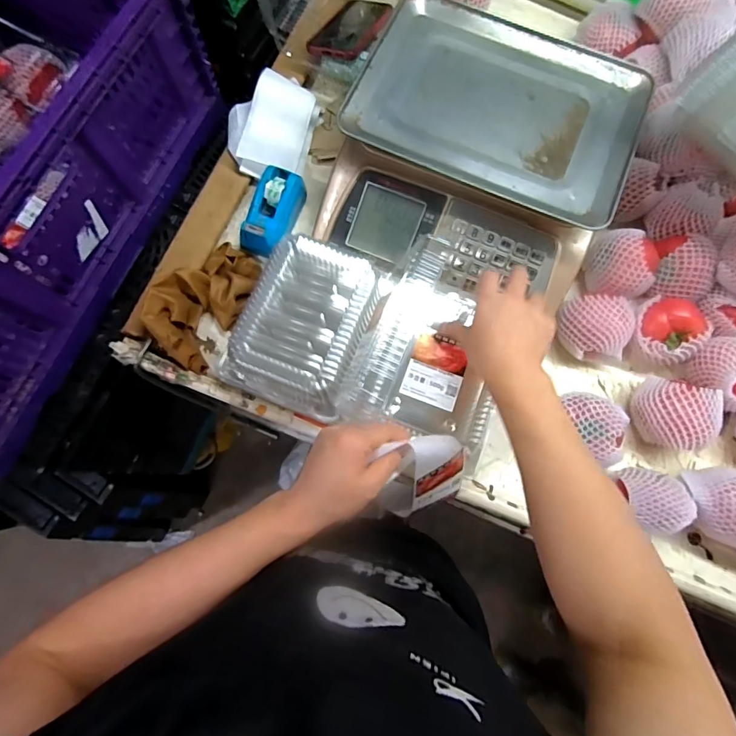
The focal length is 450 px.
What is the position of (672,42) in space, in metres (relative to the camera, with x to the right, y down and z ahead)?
(0.404, -0.433, 0.585)

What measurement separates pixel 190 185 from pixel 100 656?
1.919 ft

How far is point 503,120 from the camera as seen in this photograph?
0.521 meters

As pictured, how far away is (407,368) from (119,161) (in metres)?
0.424

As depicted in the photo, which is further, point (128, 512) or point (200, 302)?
point (128, 512)

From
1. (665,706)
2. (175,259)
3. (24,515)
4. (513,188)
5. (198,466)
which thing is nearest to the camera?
(665,706)

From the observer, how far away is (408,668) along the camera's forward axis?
0.926 ft

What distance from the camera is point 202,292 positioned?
1.820 ft

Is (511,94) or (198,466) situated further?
(198,466)

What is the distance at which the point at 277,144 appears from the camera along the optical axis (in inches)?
23.33

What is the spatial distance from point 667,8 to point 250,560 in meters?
0.837

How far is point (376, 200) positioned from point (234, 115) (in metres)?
0.239

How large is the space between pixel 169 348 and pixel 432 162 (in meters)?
0.382

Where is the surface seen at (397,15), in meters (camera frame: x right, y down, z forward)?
(0.036, -0.437, 0.533)

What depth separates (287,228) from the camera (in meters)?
0.586

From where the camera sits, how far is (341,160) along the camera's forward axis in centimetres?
54.0

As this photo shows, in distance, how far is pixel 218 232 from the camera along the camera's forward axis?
1.960ft

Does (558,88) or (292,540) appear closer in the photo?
(292,540)

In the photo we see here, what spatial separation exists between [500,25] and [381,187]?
0.252m

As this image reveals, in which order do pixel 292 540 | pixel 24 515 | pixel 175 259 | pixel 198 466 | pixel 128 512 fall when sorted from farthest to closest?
pixel 198 466 → pixel 128 512 → pixel 24 515 → pixel 175 259 → pixel 292 540

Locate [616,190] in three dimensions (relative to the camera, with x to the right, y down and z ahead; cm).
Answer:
(27.6, -19.9, 49.9)

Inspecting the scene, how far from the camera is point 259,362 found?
0.463 meters

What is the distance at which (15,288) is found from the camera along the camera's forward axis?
46.3cm
